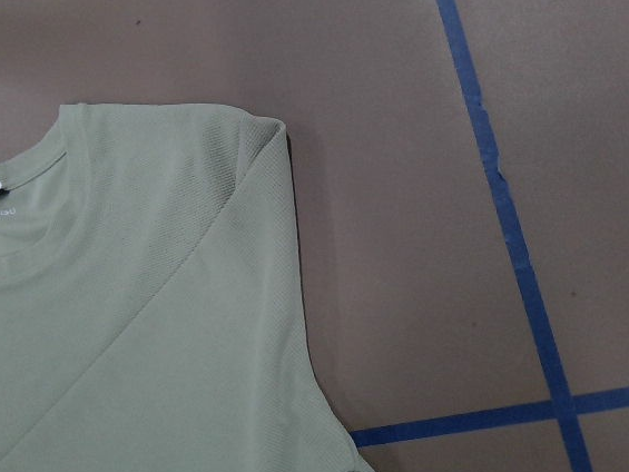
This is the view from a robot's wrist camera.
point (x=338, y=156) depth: 13.0 in
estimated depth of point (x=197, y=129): 14.3 in
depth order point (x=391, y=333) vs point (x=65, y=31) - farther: point (x=65, y=31)
